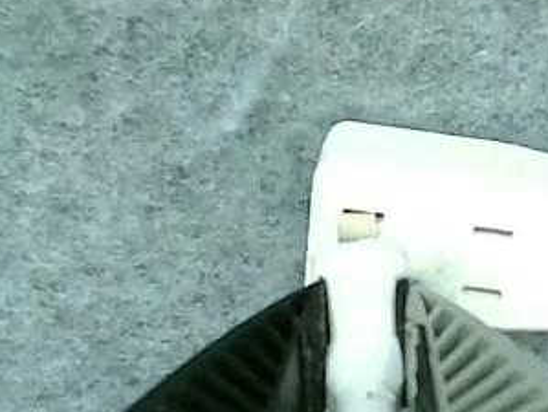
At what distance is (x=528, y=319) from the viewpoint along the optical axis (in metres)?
0.132

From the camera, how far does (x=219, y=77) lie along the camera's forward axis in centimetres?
13.2

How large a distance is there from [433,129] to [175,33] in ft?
0.141

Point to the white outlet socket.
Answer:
[501,213]

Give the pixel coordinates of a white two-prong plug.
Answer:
(360, 346)

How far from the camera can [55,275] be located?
158 mm

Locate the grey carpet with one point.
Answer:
(72,28)

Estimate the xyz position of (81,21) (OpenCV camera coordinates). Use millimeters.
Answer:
(-29, -28, 131)

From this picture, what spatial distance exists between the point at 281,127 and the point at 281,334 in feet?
0.114

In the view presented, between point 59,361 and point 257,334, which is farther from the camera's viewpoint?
point 59,361

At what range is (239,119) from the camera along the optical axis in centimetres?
13.6

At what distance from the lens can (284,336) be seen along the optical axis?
0.121m

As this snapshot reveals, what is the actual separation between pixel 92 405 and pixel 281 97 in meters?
0.081

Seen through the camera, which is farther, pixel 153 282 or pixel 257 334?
pixel 153 282

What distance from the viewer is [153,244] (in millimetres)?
152

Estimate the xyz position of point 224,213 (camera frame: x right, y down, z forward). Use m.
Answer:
(-0.008, 0.001, 0.146)

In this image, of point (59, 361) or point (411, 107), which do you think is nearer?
point (411, 107)

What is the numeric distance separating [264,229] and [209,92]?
27mm

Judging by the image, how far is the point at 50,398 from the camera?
17.6 cm

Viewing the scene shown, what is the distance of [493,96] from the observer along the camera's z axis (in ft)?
0.418
